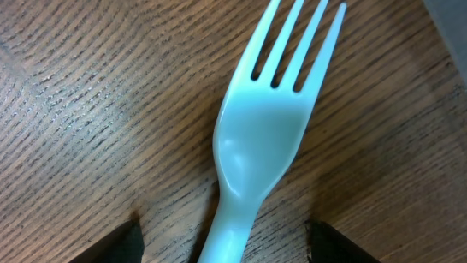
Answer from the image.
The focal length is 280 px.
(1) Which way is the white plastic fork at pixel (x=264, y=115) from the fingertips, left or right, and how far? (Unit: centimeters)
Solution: Right 1.2 cm.
